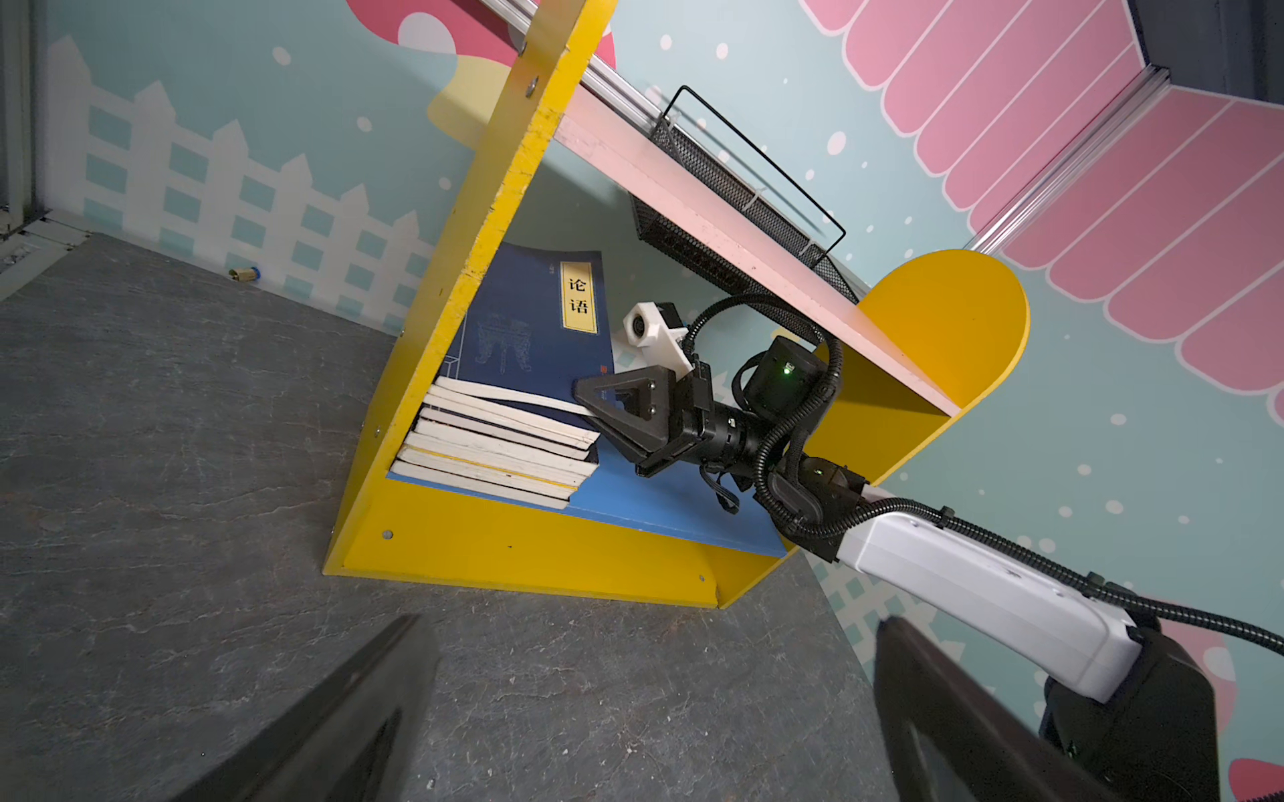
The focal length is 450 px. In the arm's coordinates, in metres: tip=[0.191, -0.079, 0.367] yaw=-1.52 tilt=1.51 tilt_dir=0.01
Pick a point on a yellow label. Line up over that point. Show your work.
Yellow label: at (577, 271)
Where the gripper would land: below the picture
Gap right in the picture ≈ -0.031 m
Gap up in the picture ≈ 0.383 m
Picture right, in the arm's axes = (cos(yaw), sin(yaw)) = (cos(-1.52), sin(-1.52)) = (0.051, -0.999)
Picture up, in the arm's axes = (-sin(yaw), cos(yaw)) = (0.999, 0.051)
Move = gap right * picture right + gap up * picture up = -0.031 * (0.051, -0.999) + 0.383 * (0.999, 0.051) = (0.381, 0.051) m
Target = tip + move = (0.191, -0.079) + (0.381, 0.051) = (0.572, -0.028) m
Distance to move = sqrt(0.381^2 + 0.051^2) = 0.384 m
Lined up to begin with (within 0.02 m)? 0.384 >= 0.02, so no
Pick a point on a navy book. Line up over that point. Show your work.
Navy book: at (532, 338)
Where the gripper would land: below the picture
Gap right in the picture ≈ -0.040 m
Gap up in the picture ≈ 0.276 m
Picture right, in the arm's axes = (cos(yaw), sin(yaw)) = (cos(-1.52), sin(-1.52)) = (0.051, -0.999)
Picture up, in the arm's axes = (-sin(yaw), cos(yaw)) = (0.999, 0.051)
Move = gap right * picture right + gap up * picture up = -0.040 * (0.051, -0.999) + 0.276 * (0.999, 0.051) = (0.274, 0.054) m
Target = tip + move = (0.191, -0.079) + (0.274, 0.054) = (0.465, -0.025) m
Distance to move = sqrt(0.274^2 + 0.054^2) = 0.279 m
Lined up to begin with (within 0.02 m)? 0.279 >= 0.02, so no
